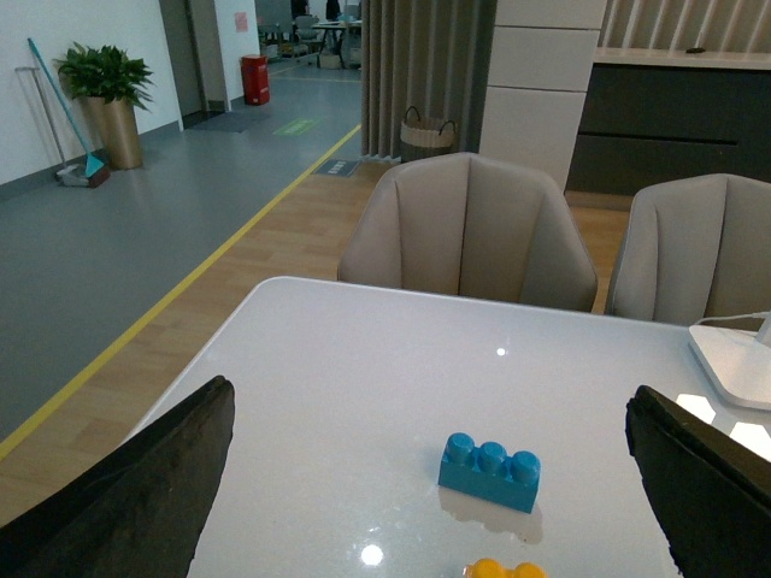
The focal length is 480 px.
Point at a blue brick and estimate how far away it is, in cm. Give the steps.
Position in the image: (488, 475)
Endpoints: (442, 457), (538, 485)
Size in the image = sqrt((538 - 442)^2 + (485 - 457)^2) = 100 px
Physical size ≈ 9.1 cm
Distance = focal length * physical size / size in the image = 480 * 9.1 / 100 = 43.7 cm
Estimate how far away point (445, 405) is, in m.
0.60
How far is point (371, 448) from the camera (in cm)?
53.2
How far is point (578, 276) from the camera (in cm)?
80.7
